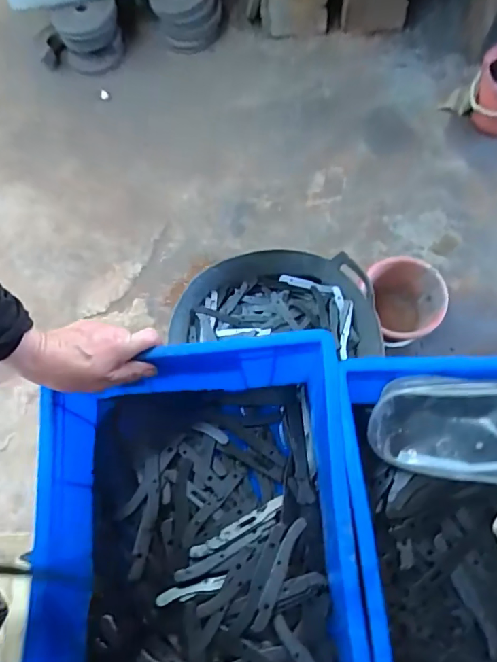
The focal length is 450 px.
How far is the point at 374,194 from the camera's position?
4.604ft

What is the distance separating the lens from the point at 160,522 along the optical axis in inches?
19.66

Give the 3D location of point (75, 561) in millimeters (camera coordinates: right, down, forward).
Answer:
(-181, 243, 447)

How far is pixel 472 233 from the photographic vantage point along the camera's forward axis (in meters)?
1.372

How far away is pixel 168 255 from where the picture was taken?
1.392 m

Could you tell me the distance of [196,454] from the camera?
54.0 cm

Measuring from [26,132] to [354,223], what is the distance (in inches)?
44.49

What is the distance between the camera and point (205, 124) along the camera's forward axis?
1558 mm

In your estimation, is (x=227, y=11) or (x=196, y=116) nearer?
(x=196, y=116)

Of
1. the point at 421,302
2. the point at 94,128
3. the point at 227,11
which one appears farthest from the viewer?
the point at 227,11

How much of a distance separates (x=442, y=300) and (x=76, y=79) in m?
1.394

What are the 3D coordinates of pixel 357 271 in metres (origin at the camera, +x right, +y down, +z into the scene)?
(0.217, -0.111, 0.905)

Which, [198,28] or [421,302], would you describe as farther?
[198,28]

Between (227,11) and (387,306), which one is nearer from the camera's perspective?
(387,306)

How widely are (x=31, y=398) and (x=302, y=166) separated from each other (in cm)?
107.3

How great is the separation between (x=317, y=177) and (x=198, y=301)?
705 millimetres

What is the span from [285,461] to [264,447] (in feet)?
0.101

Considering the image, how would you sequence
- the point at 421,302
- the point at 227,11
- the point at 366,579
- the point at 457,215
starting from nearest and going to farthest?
the point at 366,579 < the point at 421,302 < the point at 457,215 < the point at 227,11

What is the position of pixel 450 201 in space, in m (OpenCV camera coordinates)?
(0.609, -0.379, 1.399)

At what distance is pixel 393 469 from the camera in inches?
19.55

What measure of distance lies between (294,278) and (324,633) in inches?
26.96

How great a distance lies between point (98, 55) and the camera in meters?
1.611

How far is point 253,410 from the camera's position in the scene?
564 millimetres
